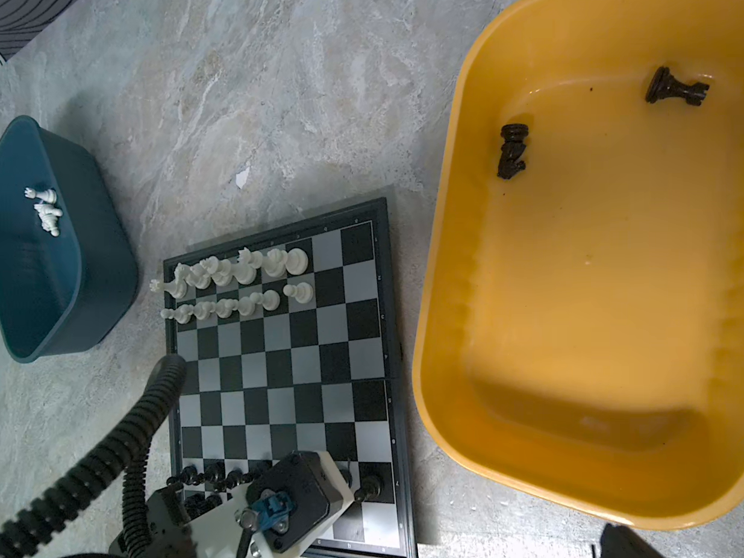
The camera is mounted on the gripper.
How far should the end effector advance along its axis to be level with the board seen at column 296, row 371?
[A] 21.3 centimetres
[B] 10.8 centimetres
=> A
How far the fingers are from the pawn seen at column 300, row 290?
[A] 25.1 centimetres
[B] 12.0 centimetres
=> A
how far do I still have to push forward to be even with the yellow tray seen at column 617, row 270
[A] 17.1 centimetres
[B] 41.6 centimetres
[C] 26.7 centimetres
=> A
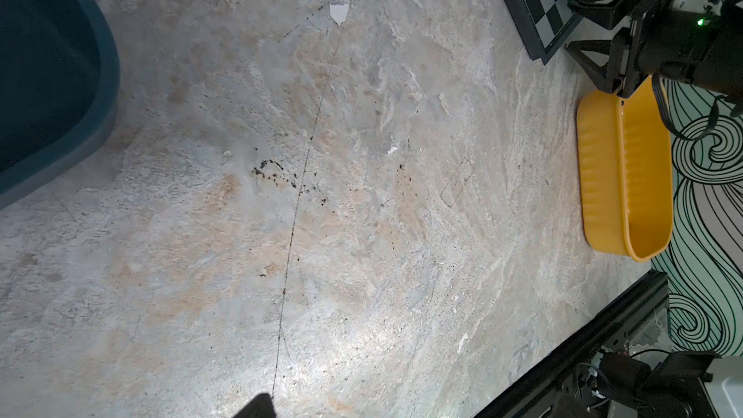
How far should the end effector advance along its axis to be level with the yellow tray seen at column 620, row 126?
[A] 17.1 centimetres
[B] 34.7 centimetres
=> B
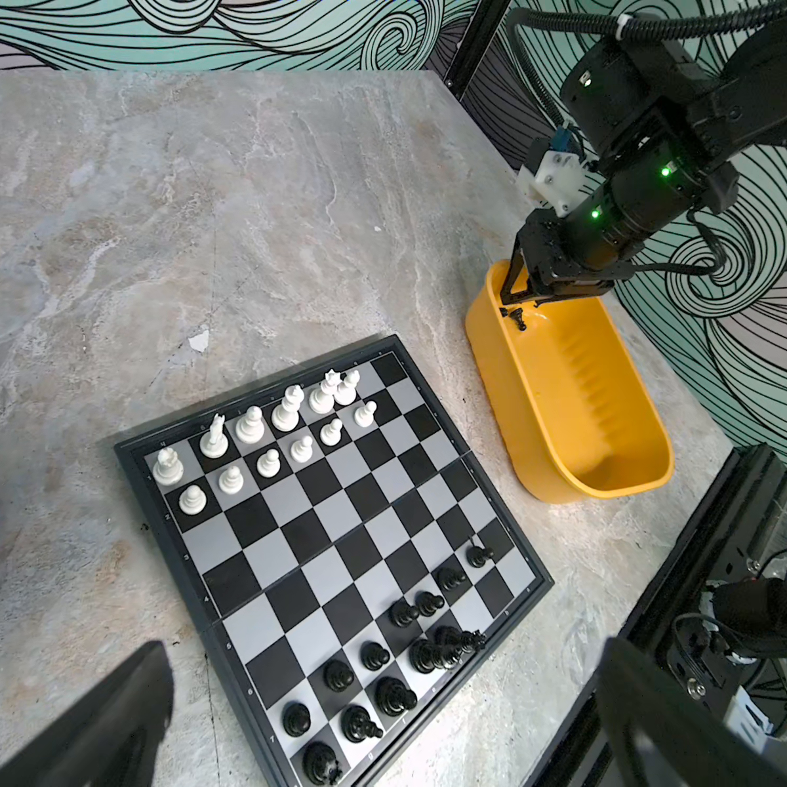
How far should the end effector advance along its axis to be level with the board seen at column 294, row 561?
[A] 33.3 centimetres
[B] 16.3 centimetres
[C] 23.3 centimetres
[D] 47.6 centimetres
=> B
